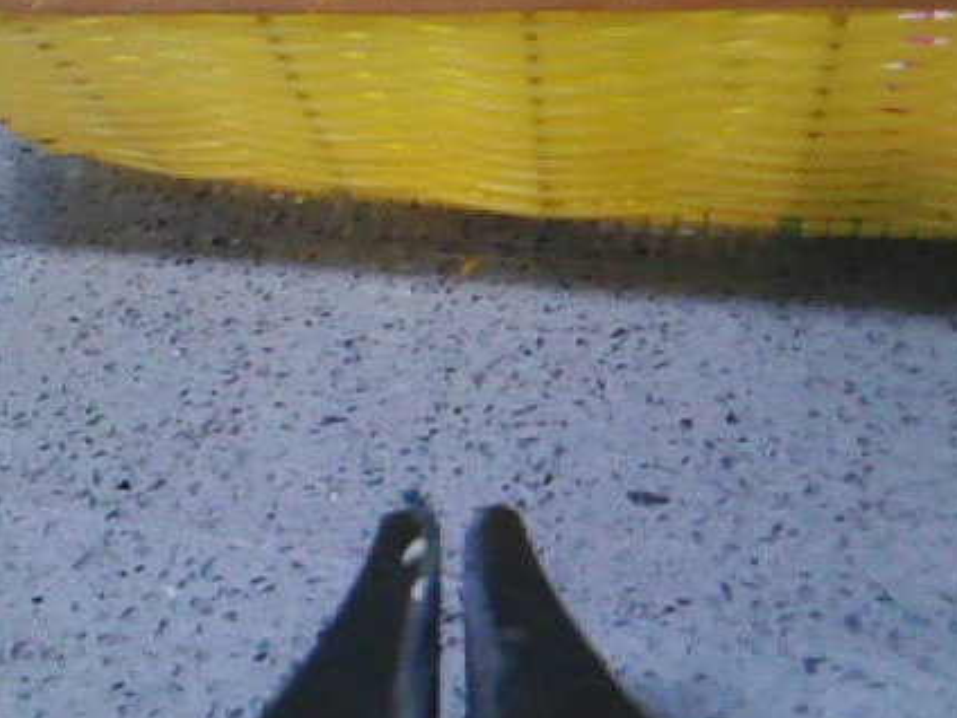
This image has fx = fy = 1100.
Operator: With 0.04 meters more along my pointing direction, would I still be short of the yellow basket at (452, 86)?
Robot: yes
